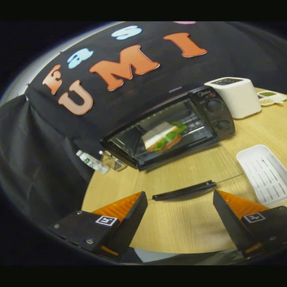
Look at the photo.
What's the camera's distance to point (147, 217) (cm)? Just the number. 28.6
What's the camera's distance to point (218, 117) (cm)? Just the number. 26.6
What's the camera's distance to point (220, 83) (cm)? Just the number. 34.8
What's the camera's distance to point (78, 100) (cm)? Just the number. 81.8
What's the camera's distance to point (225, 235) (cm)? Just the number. 13.6
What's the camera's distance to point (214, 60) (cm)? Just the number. 50.3
